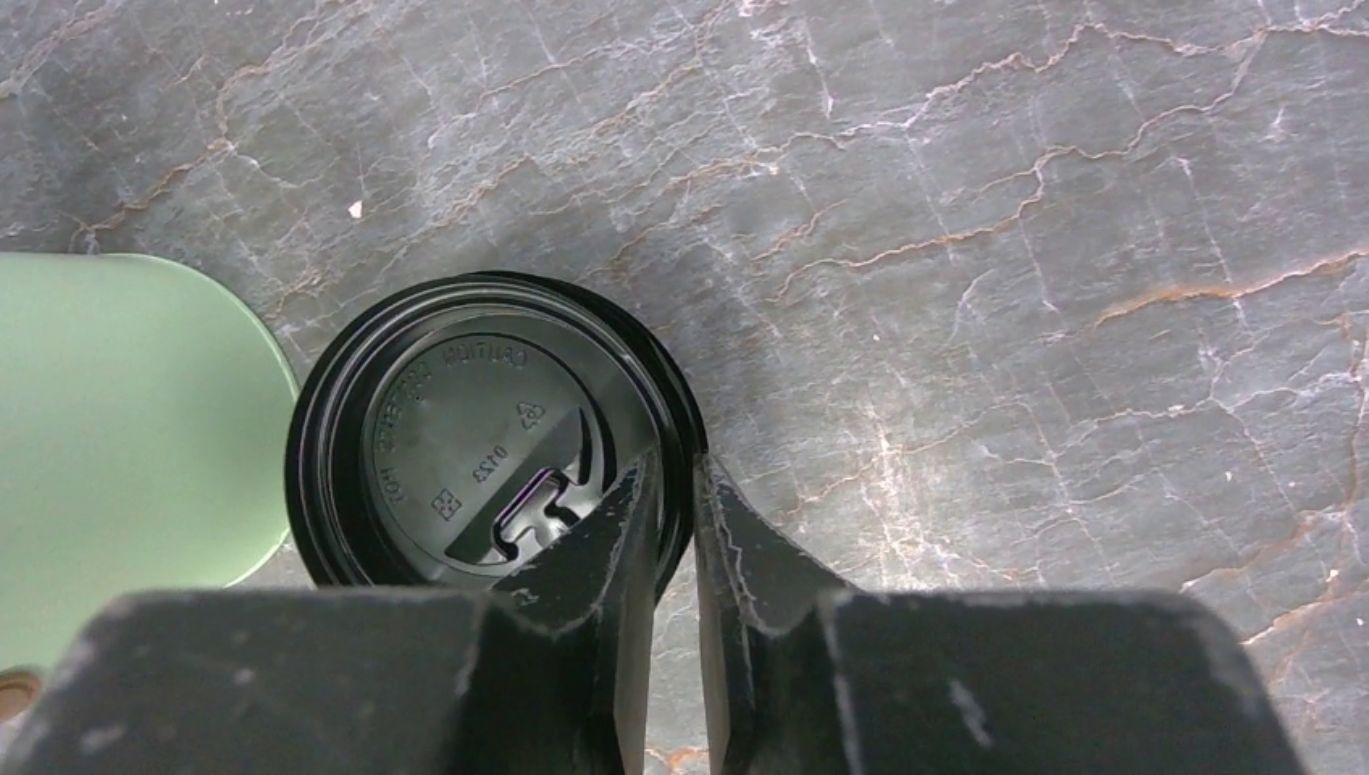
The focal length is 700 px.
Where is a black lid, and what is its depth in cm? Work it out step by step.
Pixel: (496, 386)
Edge pixels: (292, 426), (702, 436)
Span in pixels = √((702 − 292)² + (436 − 426)²) = 410 px
True span ≈ 9.7 cm
Depth = focal length × true span / span in pixels = 700 × 9.7 / 410 = 16.6 cm
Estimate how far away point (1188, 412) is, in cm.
17.5
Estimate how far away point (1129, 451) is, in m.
0.18
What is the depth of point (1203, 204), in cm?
16.7
